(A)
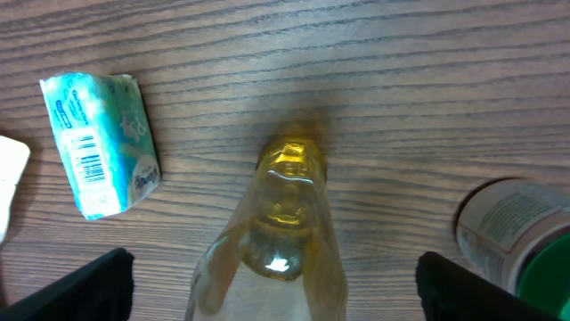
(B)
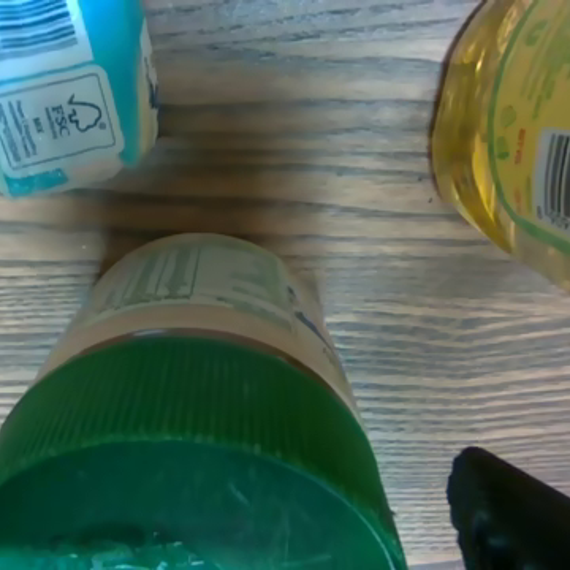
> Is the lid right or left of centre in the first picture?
right
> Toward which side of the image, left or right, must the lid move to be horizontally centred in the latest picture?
right
